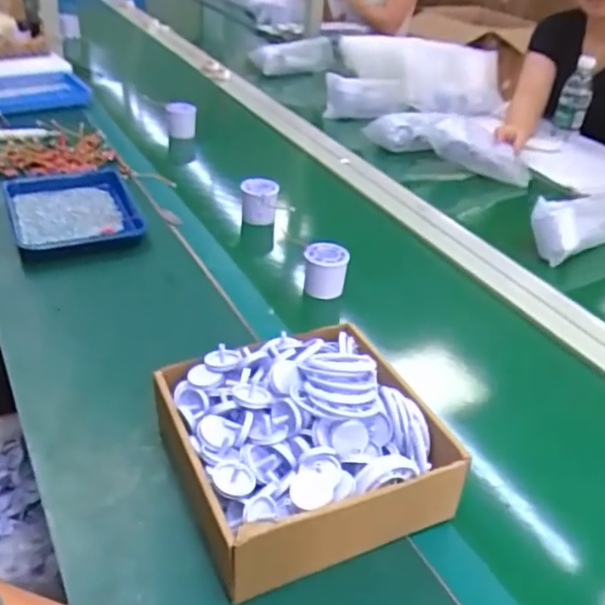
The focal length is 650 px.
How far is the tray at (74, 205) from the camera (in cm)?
91.7
